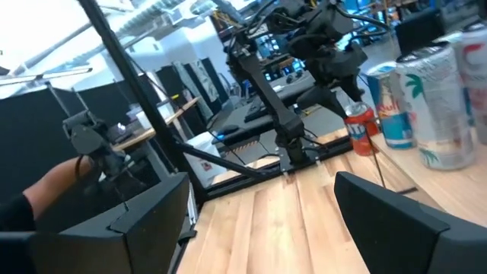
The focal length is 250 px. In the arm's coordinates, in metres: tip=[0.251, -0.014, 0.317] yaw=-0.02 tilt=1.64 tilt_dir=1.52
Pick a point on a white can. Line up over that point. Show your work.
White can: pixel (474, 36)
Going straight down, the gripper lands: below the image
Gap right in the image ≈ 0.263 m
Gap up in the image ≈ 0.195 m
Image right, in the arm's axes = (cos(yaw), sin(yaw)) = (cos(-0.02), sin(-0.02)) = (1.000, -0.020)
Image up, in the arm's axes = (-sin(yaw), cos(yaw)) = (0.020, 1.000)
Move = gap right × image right + gap up × image up = 0.263 × (1.000, -0.020) + 0.195 × (0.020, 1.000) = (0.267, 0.190) m
Goal = tip + move = (0.251, -0.014) + (0.267, 0.190) = (0.518, 0.176) m
Distance to move = √(0.267² + 0.190²) = 0.328 m
Lined up before the move (within 0.02 m)? 0.328 ≥ 0.02, so no
